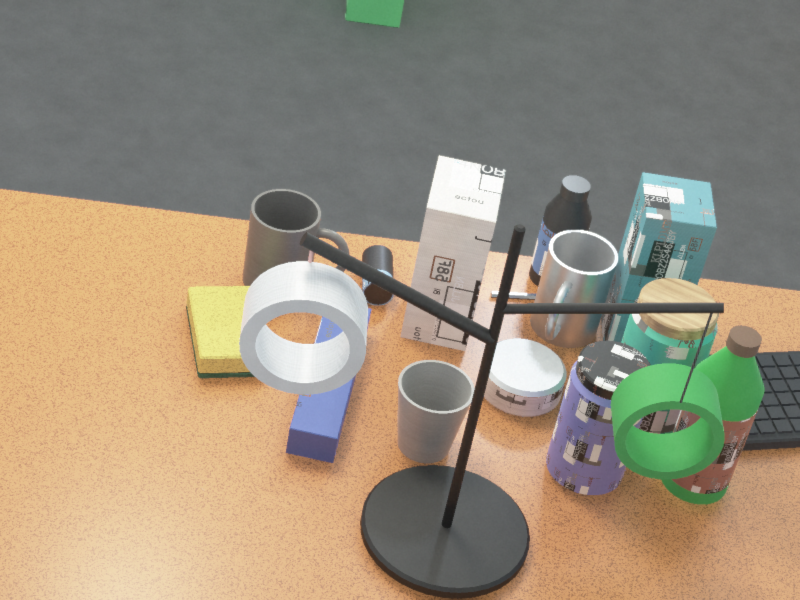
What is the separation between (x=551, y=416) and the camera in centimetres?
183.2

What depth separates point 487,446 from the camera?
1785 millimetres

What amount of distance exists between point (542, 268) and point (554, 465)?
0.290 meters

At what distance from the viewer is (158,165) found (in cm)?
341.4

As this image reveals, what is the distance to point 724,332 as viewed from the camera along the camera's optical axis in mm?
1975

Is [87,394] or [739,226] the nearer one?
[87,394]

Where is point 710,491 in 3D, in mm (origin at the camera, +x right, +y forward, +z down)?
(296, 1759, 183)

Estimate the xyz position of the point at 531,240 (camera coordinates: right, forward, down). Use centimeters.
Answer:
(24.3, 341.4, -11.0)

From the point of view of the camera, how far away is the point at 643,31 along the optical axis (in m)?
4.051

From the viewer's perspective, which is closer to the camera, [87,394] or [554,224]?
[87,394]

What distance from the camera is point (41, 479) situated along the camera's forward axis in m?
1.664

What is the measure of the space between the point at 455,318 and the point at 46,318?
19.84 inches

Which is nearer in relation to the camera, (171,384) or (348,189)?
(171,384)

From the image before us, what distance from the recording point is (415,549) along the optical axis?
1650 millimetres

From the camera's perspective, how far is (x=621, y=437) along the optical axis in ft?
5.247

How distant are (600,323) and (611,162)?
173.1 cm

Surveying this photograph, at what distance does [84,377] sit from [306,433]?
0.229m

